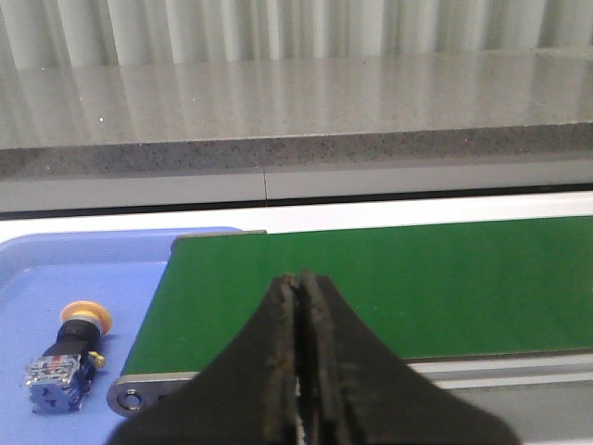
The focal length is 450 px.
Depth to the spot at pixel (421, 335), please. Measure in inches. 10.4 inches
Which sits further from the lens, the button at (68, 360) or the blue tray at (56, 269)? The blue tray
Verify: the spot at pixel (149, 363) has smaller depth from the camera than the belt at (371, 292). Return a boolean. True
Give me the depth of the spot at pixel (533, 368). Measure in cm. 24.8 centimeters
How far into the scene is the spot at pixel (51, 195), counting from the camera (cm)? 56.6 centimeters
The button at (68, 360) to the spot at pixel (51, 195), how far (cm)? 32.1 centimeters
